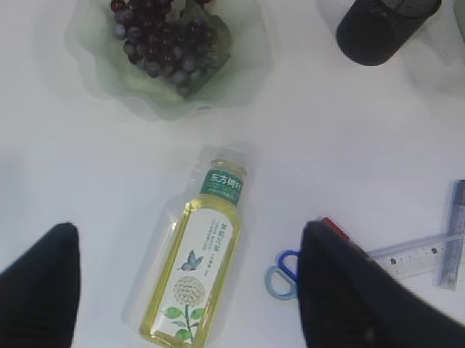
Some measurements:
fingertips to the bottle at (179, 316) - 33 cm.
